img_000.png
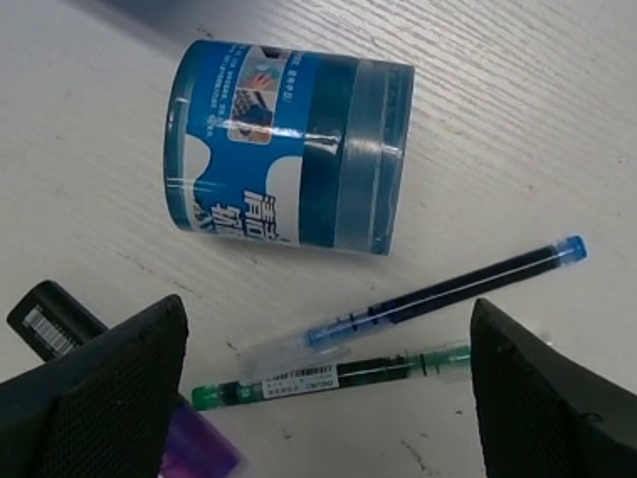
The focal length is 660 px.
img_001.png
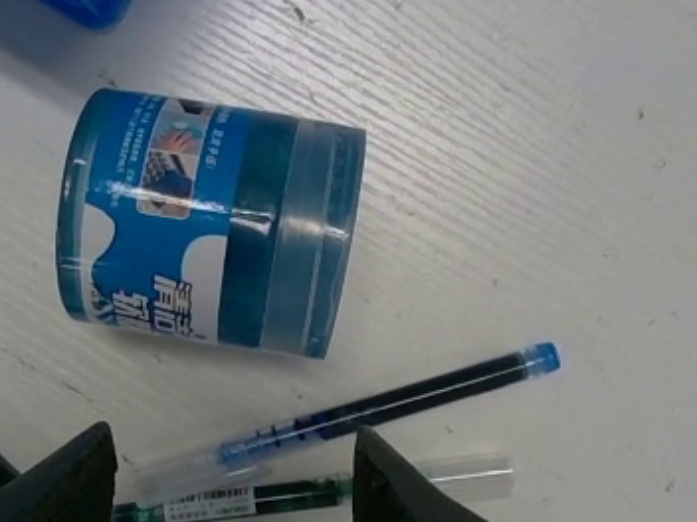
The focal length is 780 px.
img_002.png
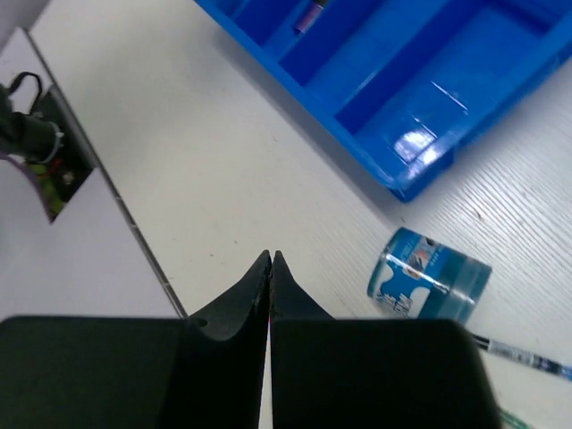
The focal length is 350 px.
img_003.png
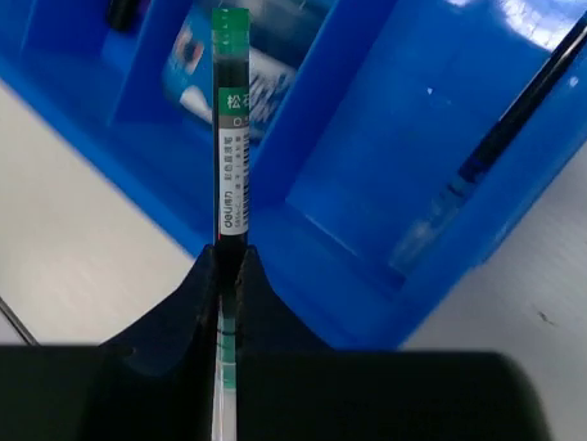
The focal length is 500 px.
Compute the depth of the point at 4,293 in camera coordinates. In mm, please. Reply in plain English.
The depth is 443 mm.
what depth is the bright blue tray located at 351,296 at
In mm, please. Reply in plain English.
Around 231 mm.
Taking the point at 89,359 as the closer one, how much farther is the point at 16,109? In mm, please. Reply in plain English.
My estimate is 351 mm.
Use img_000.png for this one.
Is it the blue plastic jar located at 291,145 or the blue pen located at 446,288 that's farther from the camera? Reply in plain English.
The blue pen is farther.
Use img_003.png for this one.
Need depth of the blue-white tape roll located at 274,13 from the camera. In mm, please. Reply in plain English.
About 197 mm from the camera.
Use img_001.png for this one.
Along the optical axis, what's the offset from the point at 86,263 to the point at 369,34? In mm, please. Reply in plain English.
About 64 mm.
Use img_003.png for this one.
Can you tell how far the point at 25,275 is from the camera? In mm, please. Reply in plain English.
The point at 25,275 sits about 421 mm away.
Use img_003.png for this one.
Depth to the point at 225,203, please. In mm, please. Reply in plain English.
It's about 131 mm away.
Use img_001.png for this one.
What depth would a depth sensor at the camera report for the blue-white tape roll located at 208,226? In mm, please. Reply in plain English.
The depth is 183 mm.
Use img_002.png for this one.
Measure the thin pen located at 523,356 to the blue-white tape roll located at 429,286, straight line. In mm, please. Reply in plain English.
That's roughly 100 mm.
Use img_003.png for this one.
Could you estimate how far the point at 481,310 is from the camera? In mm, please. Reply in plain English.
245 mm.
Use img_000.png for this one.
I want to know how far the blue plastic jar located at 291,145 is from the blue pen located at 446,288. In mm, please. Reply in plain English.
They're about 96 mm apart.
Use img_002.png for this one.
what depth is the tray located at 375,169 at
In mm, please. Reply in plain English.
I'd estimate 247 mm.
